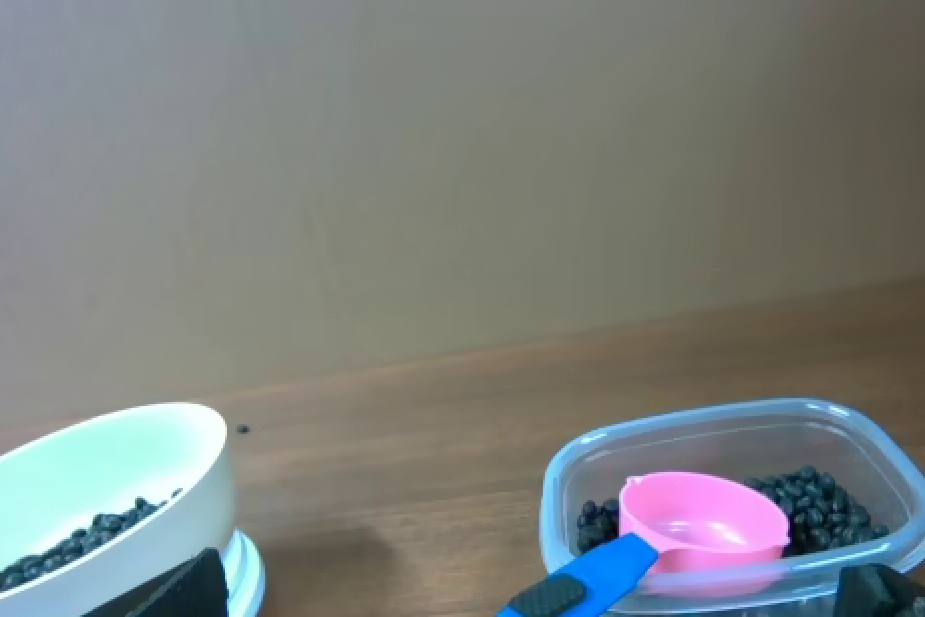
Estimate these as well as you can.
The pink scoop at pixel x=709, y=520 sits 9.0in from the gripper's fingertips.
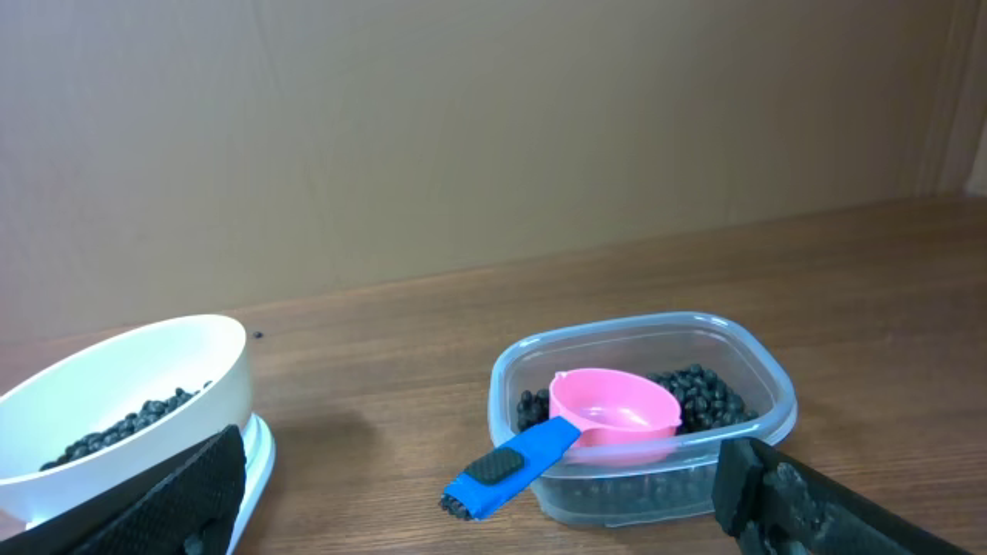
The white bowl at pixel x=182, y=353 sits 15.5in from the gripper's fingertips.
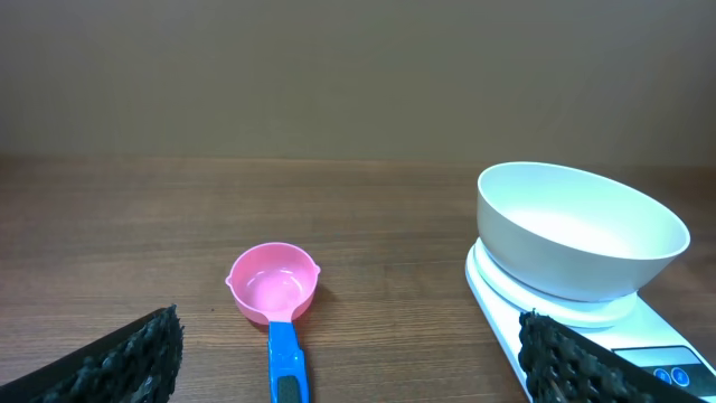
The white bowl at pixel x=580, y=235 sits 14.2in from the gripper's fingertips.
